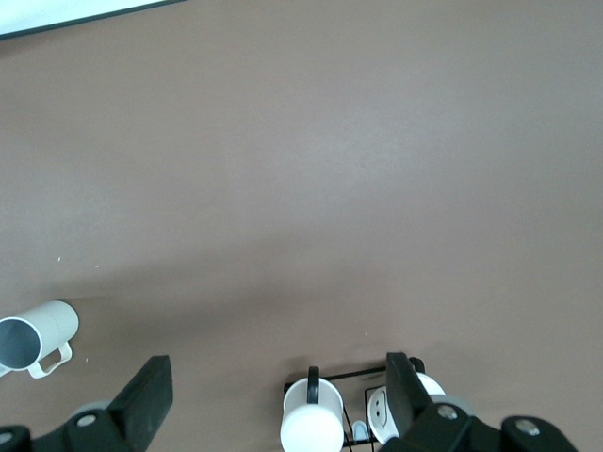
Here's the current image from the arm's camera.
What is the distance between the camera and the cup at x=33, y=338? 57.9 centimeters
What is the distance between point x=343, y=369 and the cup at x=33, y=338, measured point to point? 51.2 centimeters
How far from the camera would you say point x=171, y=205 is? 61.1 centimeters
Find the depth of point x=205, y=256. 62.0 centimeters
Estimate the camera's range to point x=50, y=245. 62.4 centimeters
Checking: how far is point x=390, y=294 from my camera right now? 62.1 centimeters
How far is point x=578, y=198 from me, looking through this camera? 59.5 centimeters
What depth would a depth sensor at the camera report for point x=343, y=369? 63.9 centimeters
